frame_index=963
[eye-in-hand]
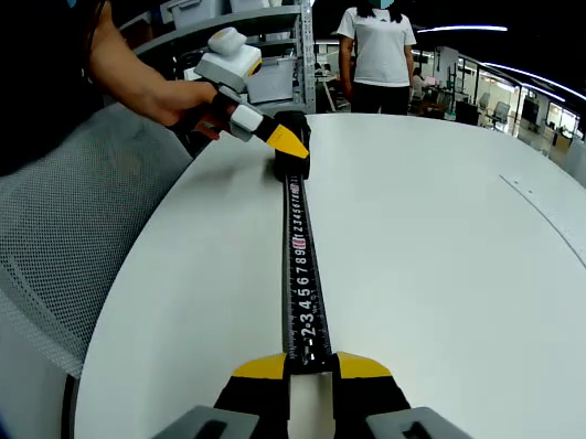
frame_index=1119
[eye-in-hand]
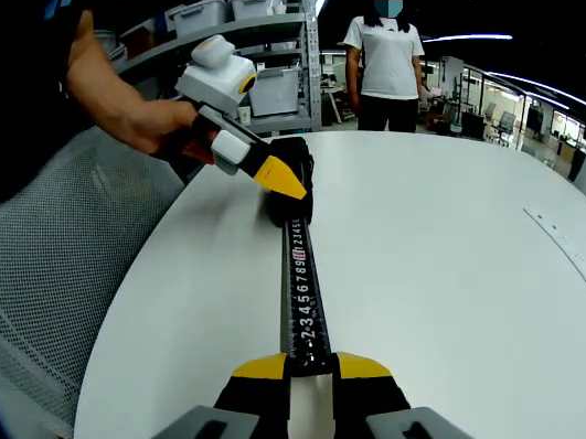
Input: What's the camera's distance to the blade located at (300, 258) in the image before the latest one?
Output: 180 millimeters
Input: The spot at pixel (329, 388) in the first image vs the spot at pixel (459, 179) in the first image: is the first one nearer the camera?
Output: yes
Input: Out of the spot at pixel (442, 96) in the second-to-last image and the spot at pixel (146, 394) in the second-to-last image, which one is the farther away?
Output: the spot at pixel (442, 96) in the second-to-last image
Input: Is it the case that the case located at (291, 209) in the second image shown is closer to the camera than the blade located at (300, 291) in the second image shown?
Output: no
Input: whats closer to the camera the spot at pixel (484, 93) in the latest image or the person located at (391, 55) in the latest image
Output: the person located at (391, 55) in the latest image
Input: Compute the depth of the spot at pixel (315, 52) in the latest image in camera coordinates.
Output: 844 millimeters
